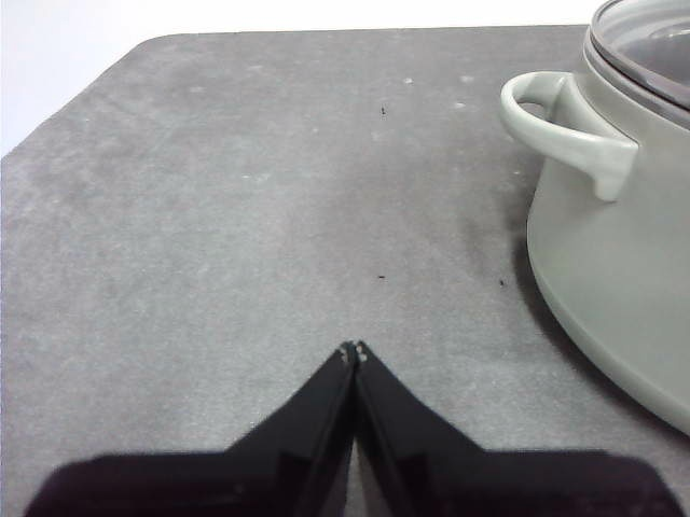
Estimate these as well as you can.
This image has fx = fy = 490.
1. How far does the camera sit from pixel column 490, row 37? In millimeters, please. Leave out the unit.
657
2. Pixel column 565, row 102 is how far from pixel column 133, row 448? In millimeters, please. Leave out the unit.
248
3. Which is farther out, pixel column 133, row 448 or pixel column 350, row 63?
pixel column 350, row 63
